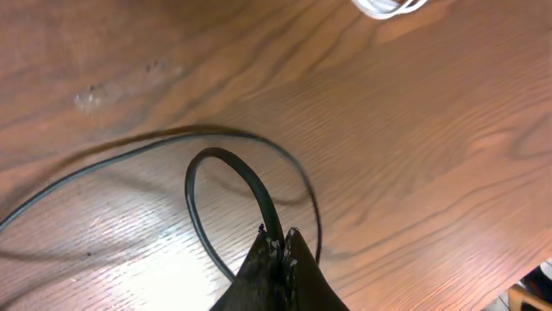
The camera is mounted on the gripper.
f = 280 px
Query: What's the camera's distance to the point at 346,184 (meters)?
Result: 0.302 meters.
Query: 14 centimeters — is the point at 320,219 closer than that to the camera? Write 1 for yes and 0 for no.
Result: 0
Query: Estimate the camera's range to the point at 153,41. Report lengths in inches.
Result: 8.4 inches.
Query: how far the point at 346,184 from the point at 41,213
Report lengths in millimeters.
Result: 272 millimeters.
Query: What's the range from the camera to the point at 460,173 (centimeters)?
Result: 35.9 centimeters.
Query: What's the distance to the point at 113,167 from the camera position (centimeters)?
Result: 22.2 centimeters.
